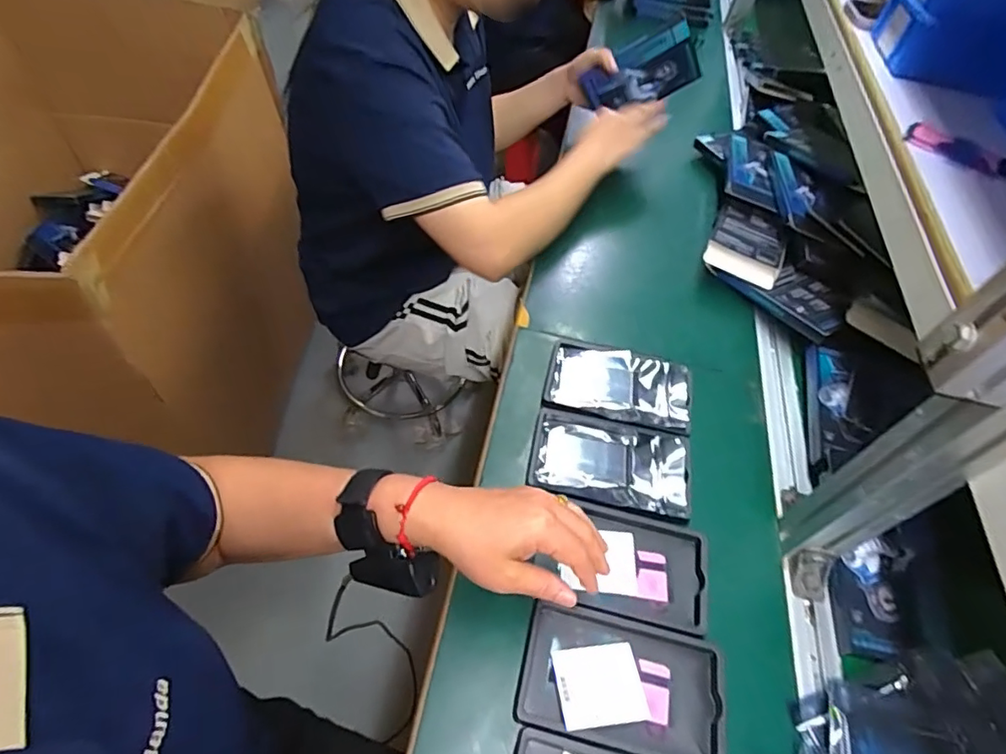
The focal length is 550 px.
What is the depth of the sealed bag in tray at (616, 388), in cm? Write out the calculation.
Endpoints: (548, 370), (690, 400)
Physical size ≈ 16.2 cm
Apparent size = sqrt((690 - 548)^2 + (400 - 370)^2) = 145 px
Distance = focal length * physical size / apparent size = 550 * 16.2 / 145 = 61.4 cm
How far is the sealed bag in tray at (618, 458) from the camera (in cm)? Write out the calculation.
Endpoints: (531, 447), (688, 482)
Physical size ≈ 16.3 cm
Apparent size = sqrt((688 - 531)^2 + (482 - 447)^2) = 161 px
Distance = focal length * physical size / apparent size = 550 * 16.3 / 161 = 55.7 cm
